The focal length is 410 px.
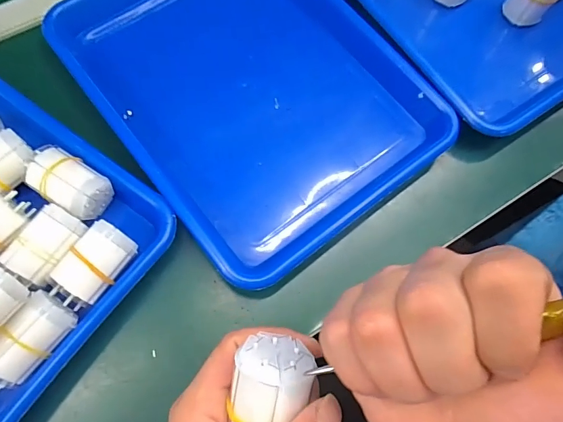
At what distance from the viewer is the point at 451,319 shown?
12.7 cm

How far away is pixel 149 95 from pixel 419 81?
0.824 ft

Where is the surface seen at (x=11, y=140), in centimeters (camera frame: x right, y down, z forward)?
(-21.5, -5.6, 32.0)

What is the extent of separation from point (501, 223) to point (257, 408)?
618 millimetres

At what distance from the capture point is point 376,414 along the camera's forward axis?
17.0 cm

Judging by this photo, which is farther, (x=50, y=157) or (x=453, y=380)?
(x=50, y=157)

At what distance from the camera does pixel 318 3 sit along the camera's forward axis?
40.9cm

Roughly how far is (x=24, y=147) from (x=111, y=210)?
0.266ft

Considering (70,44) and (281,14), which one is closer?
(70,44)

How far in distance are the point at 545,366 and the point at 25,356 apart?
0.300 metres

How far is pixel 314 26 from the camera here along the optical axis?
410 millimetres

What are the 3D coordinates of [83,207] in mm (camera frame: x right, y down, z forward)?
(-153, -2, 311)

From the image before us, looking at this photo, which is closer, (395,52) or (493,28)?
(395,52)

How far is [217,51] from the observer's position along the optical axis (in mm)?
415

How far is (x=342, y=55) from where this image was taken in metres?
0.400

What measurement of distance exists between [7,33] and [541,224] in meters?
0.676

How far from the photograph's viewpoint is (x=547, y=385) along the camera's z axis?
0.137 metres

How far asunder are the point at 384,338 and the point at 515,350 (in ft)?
0.129

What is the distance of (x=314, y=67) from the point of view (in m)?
0.406

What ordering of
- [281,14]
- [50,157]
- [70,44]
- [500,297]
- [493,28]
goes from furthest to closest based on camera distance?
[493,28] → [281,14] → [70,44] → [50,157] → [500,297]

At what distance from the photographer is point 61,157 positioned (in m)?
0.320

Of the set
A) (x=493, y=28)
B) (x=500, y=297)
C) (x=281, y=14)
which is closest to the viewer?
(x=500, y=297)

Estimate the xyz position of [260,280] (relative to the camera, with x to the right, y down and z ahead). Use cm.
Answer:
(-1.6, 5.3, 30.5)
